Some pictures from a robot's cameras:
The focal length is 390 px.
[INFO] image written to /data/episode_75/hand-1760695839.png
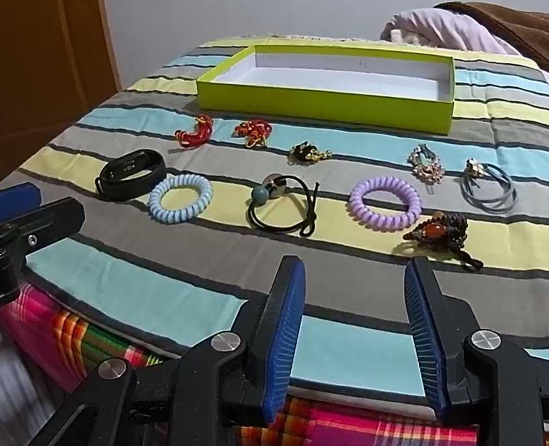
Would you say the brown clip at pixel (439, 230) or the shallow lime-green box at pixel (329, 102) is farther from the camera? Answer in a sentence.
I think the shallow lime-green box.
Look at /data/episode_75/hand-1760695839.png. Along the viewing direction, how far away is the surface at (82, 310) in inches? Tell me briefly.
8.8 inches from the camera.
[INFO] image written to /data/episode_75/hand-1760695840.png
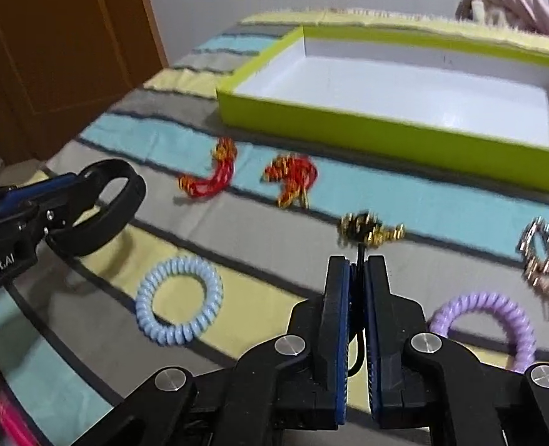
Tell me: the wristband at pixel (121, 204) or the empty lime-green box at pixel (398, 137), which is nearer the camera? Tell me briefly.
The wristband.
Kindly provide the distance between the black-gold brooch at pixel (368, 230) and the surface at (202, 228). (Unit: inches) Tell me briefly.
Just about 4.2 inches.
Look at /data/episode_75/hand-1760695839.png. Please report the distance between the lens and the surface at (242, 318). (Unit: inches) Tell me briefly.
3.7 inches or so.
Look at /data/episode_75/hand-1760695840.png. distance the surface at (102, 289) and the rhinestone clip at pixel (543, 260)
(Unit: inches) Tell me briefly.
Best guess: 10.2 inches.
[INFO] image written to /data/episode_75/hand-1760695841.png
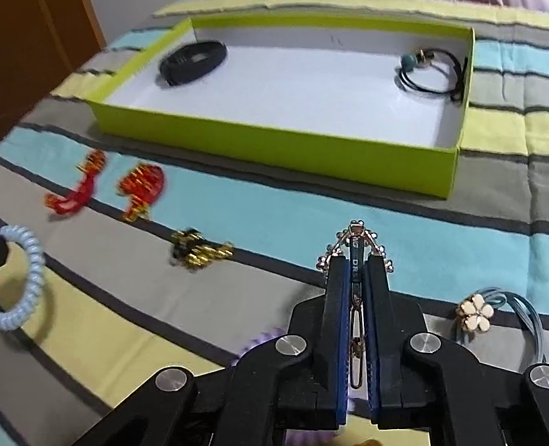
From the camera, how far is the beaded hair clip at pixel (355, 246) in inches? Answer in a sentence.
It's roughly 5.3 inches from the lens.
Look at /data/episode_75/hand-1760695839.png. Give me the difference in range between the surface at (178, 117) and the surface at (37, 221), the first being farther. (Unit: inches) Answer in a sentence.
It's 10.2 inches deeper.
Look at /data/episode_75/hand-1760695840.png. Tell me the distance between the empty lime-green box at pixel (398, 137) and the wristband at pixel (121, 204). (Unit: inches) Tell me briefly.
About 6.7 inches apart.
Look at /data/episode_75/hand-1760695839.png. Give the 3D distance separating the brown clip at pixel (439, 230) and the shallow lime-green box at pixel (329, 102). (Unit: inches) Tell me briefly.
Roughly 7.5 inches in a straight line.
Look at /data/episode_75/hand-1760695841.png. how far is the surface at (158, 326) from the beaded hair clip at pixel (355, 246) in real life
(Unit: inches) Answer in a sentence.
It's about 4.2 inches.
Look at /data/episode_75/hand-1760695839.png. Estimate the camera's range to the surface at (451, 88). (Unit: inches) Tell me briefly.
Somewhere near 13.7 inches.
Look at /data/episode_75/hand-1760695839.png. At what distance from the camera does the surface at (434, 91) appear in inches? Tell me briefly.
15.8 inches from the camera.
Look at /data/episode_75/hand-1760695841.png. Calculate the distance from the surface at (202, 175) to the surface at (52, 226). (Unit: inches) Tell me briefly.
Roughly 4.8 inches.
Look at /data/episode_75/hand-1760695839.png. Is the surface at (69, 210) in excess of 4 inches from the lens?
yes
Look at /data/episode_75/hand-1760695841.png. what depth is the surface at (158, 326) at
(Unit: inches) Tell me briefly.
7.1 inches.
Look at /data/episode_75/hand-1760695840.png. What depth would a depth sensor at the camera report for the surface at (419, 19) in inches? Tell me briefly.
16.4 inches, roughly.
